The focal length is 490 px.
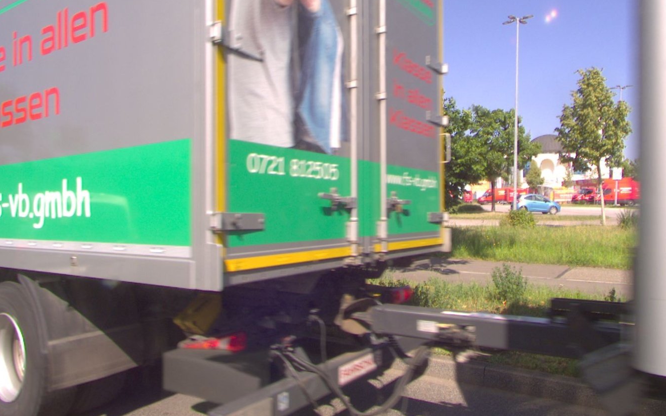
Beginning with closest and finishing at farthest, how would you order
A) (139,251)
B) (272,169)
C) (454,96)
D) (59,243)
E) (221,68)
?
1. (221,68)
2. (272,169)
3. (139,251)
4. (59,243)
5. (454,96)

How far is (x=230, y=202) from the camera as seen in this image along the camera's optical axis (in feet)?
6.58

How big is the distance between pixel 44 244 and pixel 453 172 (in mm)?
2875

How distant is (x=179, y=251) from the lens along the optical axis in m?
2.22

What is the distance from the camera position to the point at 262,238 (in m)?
2.23

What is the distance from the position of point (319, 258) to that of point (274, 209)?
435mm

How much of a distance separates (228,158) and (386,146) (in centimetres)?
143

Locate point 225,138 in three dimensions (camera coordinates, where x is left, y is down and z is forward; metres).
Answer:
(0.40, -0.25, 1.87)

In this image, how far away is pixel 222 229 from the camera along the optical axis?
2.12 meters

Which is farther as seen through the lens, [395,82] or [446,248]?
[446,248]

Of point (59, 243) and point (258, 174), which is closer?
point (258, 174)

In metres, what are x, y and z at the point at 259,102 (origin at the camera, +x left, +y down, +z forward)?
(0.33, -0.45, 2.22)

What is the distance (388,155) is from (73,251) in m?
1.95

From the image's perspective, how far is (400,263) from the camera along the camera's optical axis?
10.7 ft

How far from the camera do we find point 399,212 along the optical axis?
3.24 m

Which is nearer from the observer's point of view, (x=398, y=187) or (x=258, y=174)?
(x=258, y=174)

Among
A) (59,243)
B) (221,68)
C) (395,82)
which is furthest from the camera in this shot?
(395,82)

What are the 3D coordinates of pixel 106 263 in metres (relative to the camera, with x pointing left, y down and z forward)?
(3.14, 0.74, 6.93)

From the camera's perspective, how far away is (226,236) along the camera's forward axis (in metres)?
1.92

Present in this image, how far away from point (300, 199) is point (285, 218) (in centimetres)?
15

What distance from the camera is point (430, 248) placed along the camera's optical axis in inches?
153

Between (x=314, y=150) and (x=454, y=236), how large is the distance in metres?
1.89

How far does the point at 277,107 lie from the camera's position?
7.61 ft
